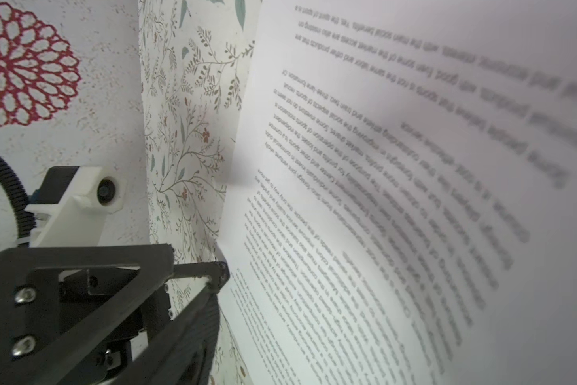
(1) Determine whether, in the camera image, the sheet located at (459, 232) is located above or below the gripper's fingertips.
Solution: The sheet located at (459, 232) appears above the gripper's fingertips in the camera image.
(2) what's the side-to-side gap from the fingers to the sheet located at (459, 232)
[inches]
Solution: Roughly 1.9 in right for the sheet located at (459, 232).
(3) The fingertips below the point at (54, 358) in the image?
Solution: No.
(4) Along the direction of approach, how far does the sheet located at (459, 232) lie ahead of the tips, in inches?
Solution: Around 0.2 in to go.
